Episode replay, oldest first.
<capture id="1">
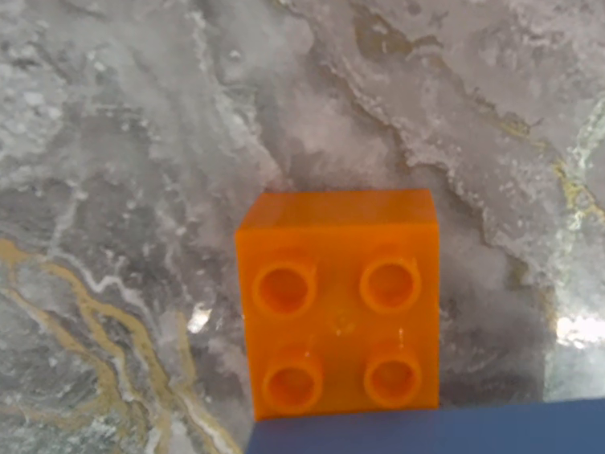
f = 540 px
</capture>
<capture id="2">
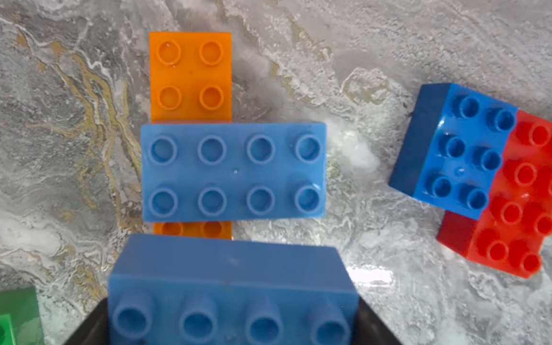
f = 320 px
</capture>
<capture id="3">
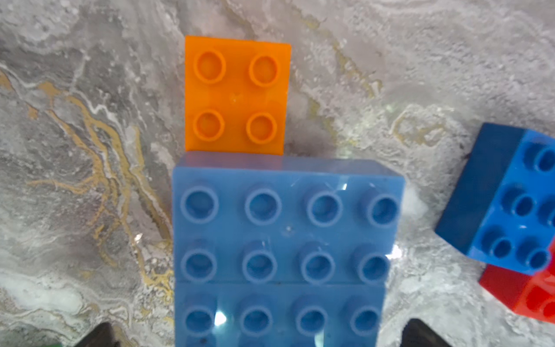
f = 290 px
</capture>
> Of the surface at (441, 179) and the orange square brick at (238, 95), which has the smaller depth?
the orange square brick at (238, 95)
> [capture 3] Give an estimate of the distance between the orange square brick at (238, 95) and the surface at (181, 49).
~1.3 inches
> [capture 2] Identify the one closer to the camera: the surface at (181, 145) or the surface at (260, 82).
the surface at (181, 145)
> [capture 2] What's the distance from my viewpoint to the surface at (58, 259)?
~5.5 inches
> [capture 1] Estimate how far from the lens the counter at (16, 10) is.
~4.0 inches
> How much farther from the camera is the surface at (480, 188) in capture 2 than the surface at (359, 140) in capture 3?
1.1 inches
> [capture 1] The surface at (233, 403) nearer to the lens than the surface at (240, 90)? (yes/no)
no
